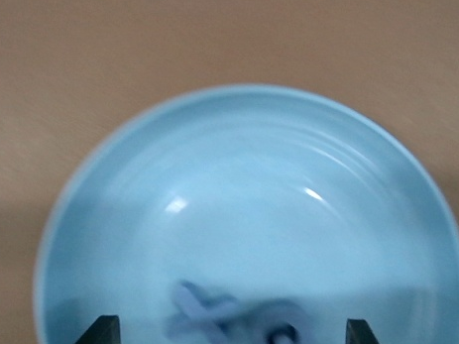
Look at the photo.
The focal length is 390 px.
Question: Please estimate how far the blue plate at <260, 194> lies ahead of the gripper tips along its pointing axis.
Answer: 3.3 centimetres from the fingertips.

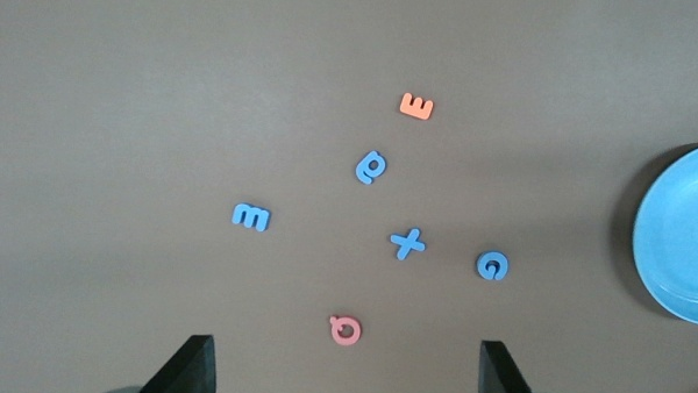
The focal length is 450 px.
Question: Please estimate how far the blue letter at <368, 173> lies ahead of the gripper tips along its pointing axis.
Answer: 32.3 centimetres from the fingertips.

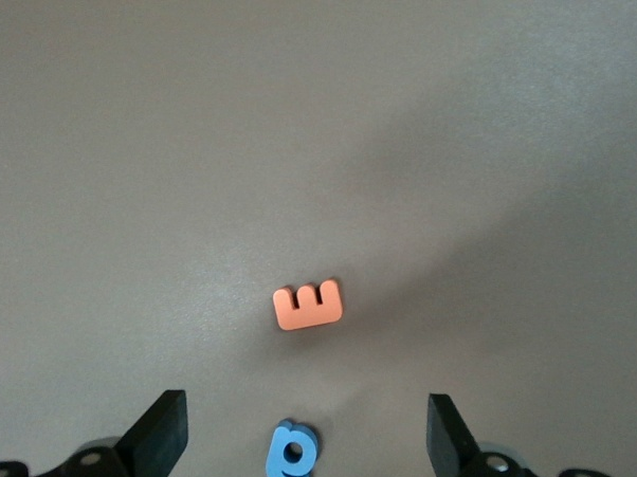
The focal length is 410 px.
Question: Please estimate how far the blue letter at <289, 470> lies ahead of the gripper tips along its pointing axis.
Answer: 3.8 centimetres from the fingertips.

